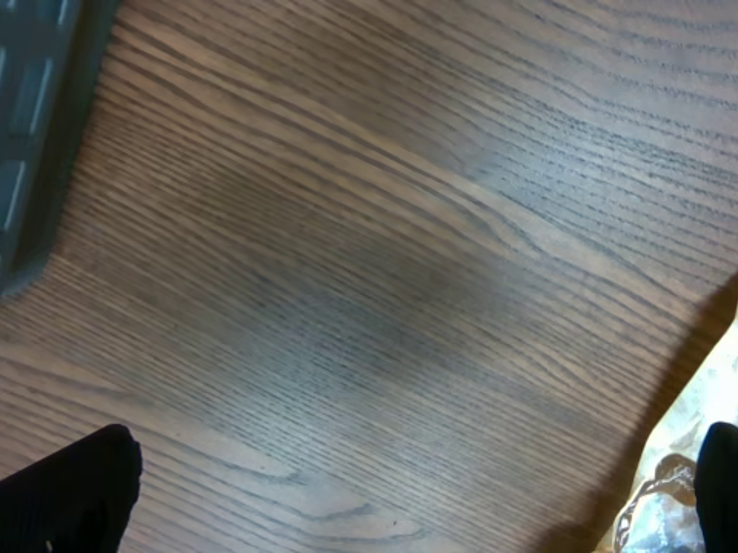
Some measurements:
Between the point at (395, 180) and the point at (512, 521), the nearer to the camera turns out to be the point at (395, 180).
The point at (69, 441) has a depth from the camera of 256 mm.
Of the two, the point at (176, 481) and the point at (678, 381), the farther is the point at (176, 481).
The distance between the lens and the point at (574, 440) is 225 mm.
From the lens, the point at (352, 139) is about 203 mm away.
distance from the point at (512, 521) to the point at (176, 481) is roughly 169 mm
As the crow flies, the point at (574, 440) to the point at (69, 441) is 245 mm.
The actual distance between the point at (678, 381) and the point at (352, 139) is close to 177 mm.
